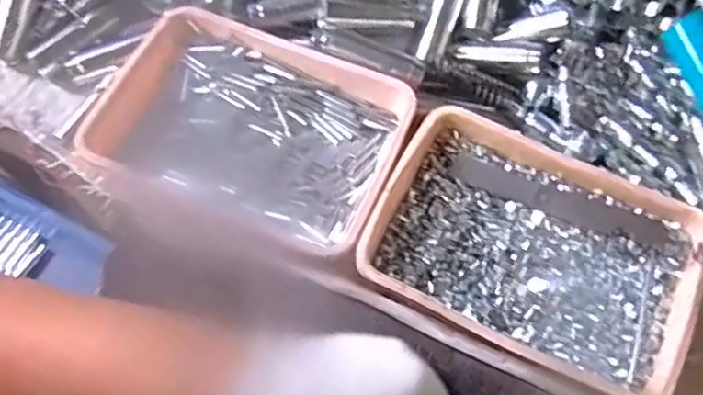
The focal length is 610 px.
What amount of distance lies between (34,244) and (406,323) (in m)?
0.565

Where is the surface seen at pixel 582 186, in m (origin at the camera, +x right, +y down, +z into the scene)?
(0.158, -0.008, 0.407)

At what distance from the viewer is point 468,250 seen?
39.7 cm

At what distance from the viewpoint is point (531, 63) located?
442 mm

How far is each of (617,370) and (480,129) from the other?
17.9cm

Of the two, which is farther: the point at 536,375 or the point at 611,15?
the point at 611,15

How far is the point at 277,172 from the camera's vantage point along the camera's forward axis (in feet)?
1.416

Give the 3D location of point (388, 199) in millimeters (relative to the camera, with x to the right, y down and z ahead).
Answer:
(24, 1, 390)

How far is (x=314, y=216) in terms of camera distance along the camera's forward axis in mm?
417

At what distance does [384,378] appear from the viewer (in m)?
0.263

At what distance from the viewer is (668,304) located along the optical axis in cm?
37.2

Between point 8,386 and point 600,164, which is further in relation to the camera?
point 600,164

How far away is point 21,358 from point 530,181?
1.013 feet

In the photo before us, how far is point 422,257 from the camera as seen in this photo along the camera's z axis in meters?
0.394

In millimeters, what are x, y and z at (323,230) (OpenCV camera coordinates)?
(-19, 22, 410)

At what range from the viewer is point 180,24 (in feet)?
1.491

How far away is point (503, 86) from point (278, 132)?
0.578 ft

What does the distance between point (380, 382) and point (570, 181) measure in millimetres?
222

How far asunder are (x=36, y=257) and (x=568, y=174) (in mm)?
647

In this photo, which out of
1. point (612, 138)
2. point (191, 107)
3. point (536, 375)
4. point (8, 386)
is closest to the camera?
point (8, 386)

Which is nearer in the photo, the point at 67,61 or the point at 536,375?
the point at 536,375

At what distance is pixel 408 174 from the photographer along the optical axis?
15.83 inches

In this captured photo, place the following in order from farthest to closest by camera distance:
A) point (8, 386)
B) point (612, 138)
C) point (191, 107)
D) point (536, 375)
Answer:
1. point (191, 107)
2. point (612, 138)
3. point (536, 375)
4. point (8, 386)
